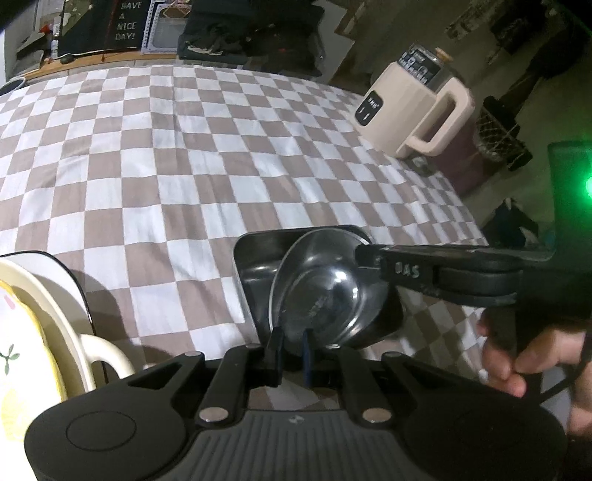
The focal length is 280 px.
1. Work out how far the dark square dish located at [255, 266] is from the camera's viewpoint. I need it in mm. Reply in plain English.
Approximately 211 mm.
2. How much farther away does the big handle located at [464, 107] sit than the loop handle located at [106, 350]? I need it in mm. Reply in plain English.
206 mm, approximately.
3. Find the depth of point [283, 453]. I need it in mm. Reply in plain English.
47 mm.
